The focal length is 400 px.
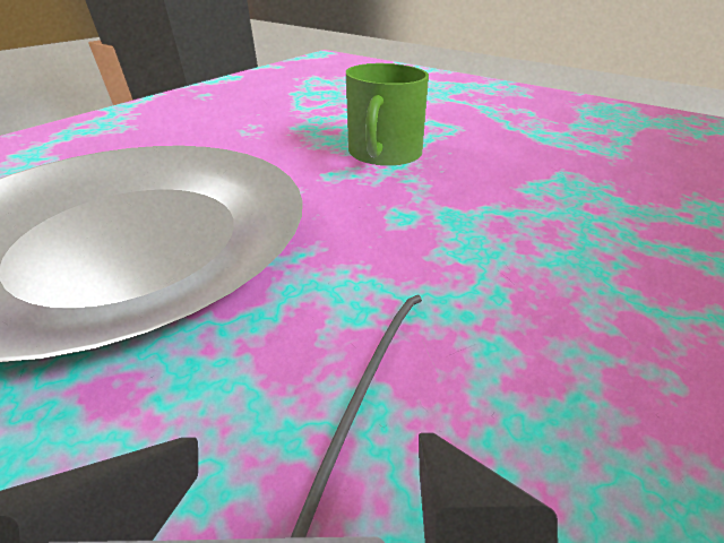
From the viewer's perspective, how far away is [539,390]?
0.20 m

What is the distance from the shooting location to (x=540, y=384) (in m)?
0.20

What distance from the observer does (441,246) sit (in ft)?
0.99

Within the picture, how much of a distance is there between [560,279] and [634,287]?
0.166 ft

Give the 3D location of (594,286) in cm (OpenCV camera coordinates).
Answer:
(16.2, 1.0, 26.2)

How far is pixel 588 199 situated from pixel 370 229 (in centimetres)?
21.2

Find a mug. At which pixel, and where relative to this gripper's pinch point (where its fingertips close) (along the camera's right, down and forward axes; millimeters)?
(393,114), offset (50, -214, 235)

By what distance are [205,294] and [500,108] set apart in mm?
505

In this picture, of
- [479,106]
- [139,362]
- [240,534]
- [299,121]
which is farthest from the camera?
[479,106]

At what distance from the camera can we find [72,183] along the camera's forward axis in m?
0.36

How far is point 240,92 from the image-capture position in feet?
1.98

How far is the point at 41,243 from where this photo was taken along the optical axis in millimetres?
304

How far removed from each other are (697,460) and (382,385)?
0.15 m

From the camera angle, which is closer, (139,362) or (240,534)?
(240,534)

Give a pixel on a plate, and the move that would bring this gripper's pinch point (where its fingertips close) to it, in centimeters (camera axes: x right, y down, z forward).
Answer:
(96, 249), offset (-16.4, -8.0, 15.4)

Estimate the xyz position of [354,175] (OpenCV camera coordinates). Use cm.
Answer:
(-0.5, -9.4, 39.4)

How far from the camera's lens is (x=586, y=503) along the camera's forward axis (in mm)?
158

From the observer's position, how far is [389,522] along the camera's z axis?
0.519ft
